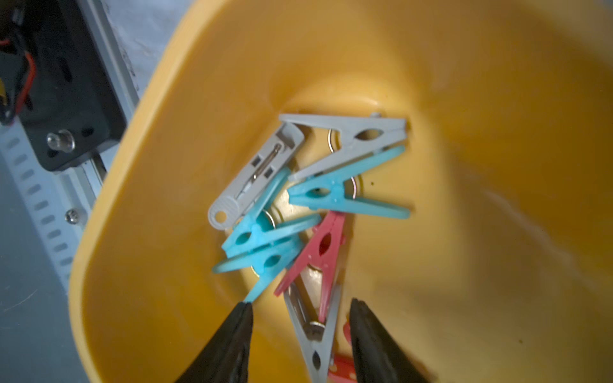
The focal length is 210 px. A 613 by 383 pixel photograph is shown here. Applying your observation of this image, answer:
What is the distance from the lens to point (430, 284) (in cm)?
10.7

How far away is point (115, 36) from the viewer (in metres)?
0.128

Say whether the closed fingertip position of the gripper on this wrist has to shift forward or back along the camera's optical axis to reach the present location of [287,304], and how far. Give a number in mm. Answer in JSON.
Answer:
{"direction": "forward", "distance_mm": 26}

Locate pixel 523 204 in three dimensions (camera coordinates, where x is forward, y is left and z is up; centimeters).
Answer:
(9.2, -9.5, -0.5)

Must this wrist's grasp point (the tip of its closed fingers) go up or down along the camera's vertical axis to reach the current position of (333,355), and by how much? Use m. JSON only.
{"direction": "down", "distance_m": 0.038}

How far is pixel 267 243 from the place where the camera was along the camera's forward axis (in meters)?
0.114

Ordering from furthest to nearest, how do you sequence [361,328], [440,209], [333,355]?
[333,355]
[440,209]
[361,328]

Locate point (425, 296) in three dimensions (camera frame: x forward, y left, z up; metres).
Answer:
(0.109, -0.062, -0.050)

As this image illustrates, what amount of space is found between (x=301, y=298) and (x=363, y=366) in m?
0.049

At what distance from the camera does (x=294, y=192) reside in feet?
0.341

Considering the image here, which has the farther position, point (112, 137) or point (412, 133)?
point (112, 137)

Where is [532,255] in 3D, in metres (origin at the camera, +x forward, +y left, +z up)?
(0.096, -0.103, -0.027)

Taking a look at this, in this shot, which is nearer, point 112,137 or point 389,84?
point 389,84

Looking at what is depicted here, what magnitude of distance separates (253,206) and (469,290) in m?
0.112

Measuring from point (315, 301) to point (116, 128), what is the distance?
154 mm

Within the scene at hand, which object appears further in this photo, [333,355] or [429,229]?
[333,355]

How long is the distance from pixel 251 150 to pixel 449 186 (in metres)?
0.092

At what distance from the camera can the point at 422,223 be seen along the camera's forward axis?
10.3cm

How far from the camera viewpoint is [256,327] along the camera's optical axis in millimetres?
134

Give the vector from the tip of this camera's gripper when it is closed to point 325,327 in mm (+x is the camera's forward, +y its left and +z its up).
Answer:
(18, -12, -16)

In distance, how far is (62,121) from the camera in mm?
134

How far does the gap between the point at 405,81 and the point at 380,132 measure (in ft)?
0.067

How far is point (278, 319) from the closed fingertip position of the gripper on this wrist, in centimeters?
4.3

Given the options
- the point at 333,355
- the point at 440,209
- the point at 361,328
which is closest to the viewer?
the point at 361,328

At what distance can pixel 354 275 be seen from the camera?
0.378 ft

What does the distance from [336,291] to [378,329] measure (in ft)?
0.129

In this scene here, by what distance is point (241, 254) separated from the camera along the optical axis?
0.119m
